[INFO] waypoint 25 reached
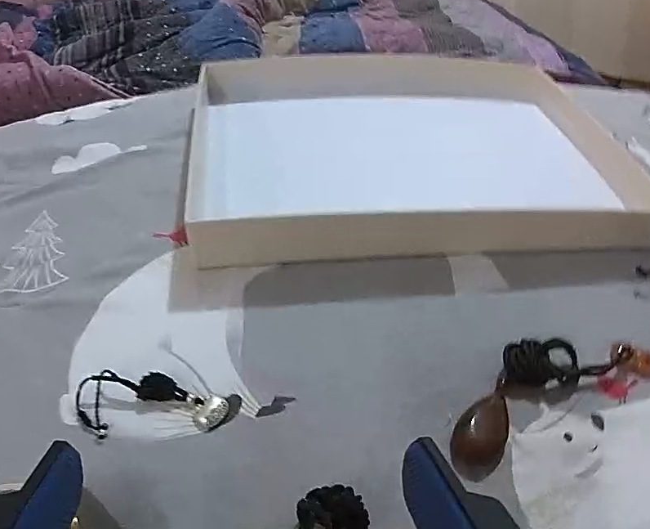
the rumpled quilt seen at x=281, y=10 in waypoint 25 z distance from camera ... 1303 millimeters
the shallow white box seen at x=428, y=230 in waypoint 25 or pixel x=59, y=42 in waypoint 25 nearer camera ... The shallow white box seen at x=428, y=230 in waypoint 25
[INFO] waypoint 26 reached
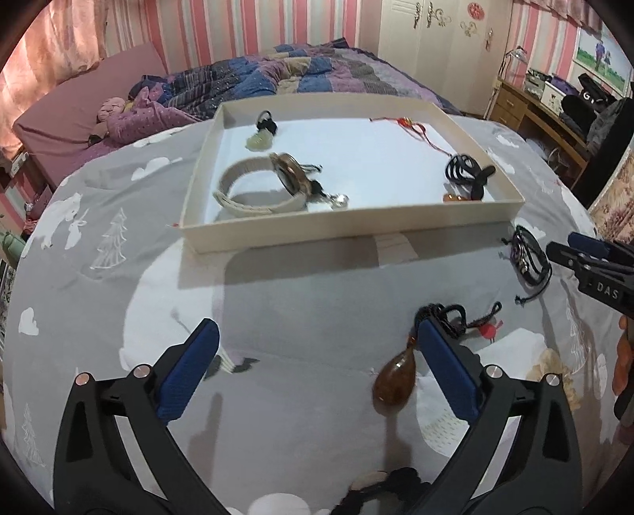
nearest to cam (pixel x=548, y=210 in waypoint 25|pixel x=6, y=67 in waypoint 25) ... Pixel x=548, y=210 in waypoint 25
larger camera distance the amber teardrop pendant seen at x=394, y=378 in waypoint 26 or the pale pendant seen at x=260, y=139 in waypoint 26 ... The pale pendant
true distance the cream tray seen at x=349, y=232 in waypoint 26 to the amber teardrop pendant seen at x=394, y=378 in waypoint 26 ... 110 millimeters
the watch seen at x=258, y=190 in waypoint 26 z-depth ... 220 millimeters
